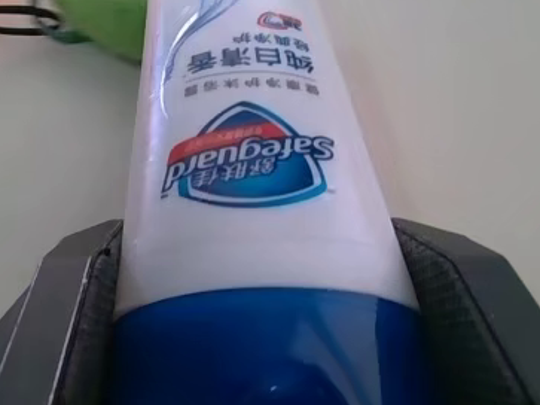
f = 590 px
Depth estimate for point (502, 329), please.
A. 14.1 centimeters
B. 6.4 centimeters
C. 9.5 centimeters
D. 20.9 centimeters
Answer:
B
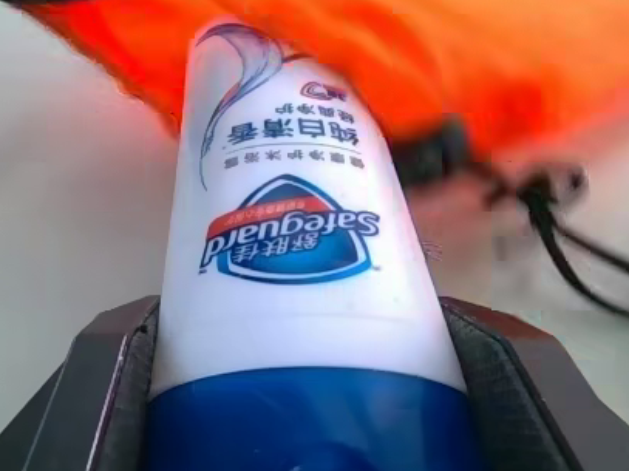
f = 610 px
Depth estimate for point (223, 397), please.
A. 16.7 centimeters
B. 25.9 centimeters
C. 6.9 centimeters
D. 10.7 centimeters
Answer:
C
